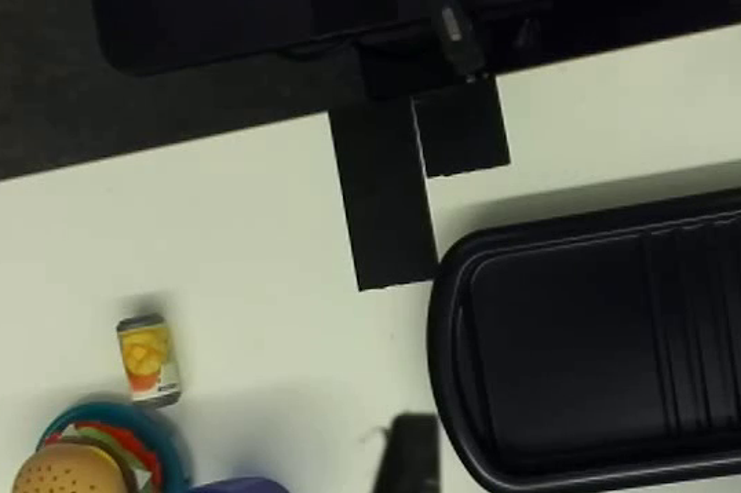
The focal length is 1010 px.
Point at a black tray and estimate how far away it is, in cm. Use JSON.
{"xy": [670, 335], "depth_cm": 57.2}
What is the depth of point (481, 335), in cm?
58.5
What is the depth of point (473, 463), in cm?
57.3
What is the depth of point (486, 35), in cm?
58.9
